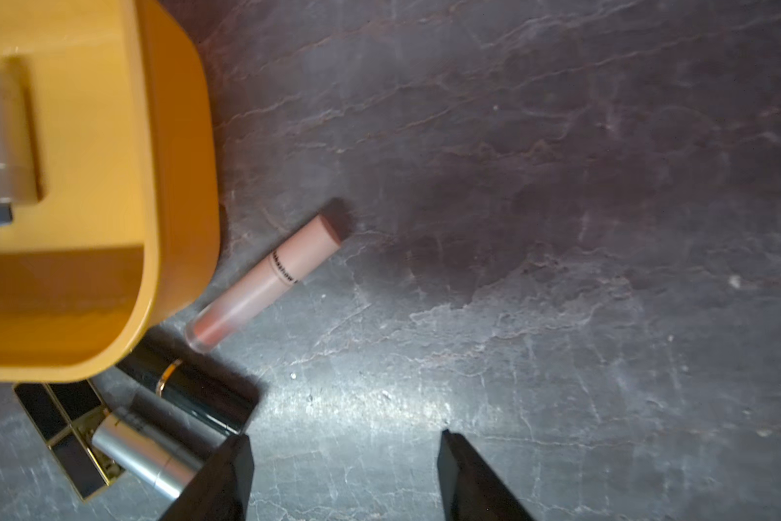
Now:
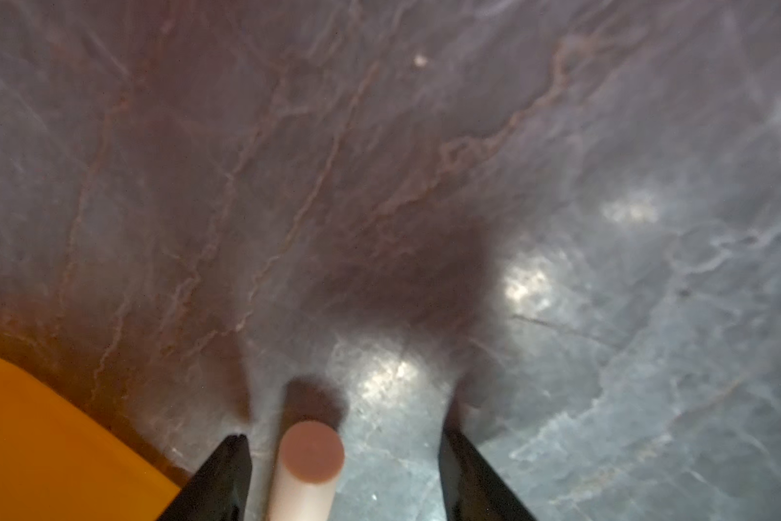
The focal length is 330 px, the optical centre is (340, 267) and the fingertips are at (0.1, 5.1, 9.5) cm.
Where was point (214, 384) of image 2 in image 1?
[296, 170]
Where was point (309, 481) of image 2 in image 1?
[329, 232]
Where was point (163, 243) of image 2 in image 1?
[342, 87]
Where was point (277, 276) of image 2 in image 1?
[379, 141]
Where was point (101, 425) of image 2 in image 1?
[214, 145]
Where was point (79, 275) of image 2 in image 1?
[285, 65]
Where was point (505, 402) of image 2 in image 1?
[428, 280]
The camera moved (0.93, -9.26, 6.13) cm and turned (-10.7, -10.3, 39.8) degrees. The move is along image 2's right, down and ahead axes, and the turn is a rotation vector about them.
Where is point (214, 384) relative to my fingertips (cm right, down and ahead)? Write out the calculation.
In image 1: (296, 170)
Lens distortion: small
Without the rotation = (296, 170) rotated by (10.7, 10.3, -39.8) degrees = (275, 141)
Parallax in y = 141 − 384 = -243 px
Pixels from centre = 141 − 267 = -126 px
Depth = (focal length × move down − pixels from centre × move ahead) ÷ parallax = (330 × (-9.26) − (-126) × 6.13) ÷ (-243) = (-3055.8 − (-772.38)) ÷ (-243) = -2283.42 ÷ (-243) = 9.4 cm
Right of the camera ≈ -3.6 cm
Down from the camera ≈ 3.1 cm
Offset = (right, down, depth) − fingertips = (-3.6, 3.1, 9.4) − (0.1, 5.1, 9.5) = (-3.7, -2.0, -0.1) cm
Would closing now pinch that exact spot? maybe
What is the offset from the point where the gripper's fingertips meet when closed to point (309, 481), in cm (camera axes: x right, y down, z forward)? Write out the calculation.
In image 1: (329, 232)
Lens distortion: small
Without the rotation = (329, 232) rotated by (10.7, 10.3, -39.8) degrees = (343, 168)
Parallax in y = 168 − 481 = -313 px
Pixels from centre = 168 − 267 = -99 px
Depth = (focal length × move down − pixels from centre × move ahead) ÷ parallax = (330 × (-9.26) − (-99) × 6.13) ÷ (-313) = (-3055.8 − (-606.87)) ÷ (-313) = -2448.93 ÷ (-313) = 7.8 cm
Right of the camera ≈ -0.7 cm
Down from the camera ≈ 4.7 cm
Offset = (right, down, depth) − fingertips = (-0.7, 4.7, 7.8) − (0.1, 5.1, 9.5) = (-0.8, -0.4, -1.7) cm
Would closing now pinch that exact spot? maybe
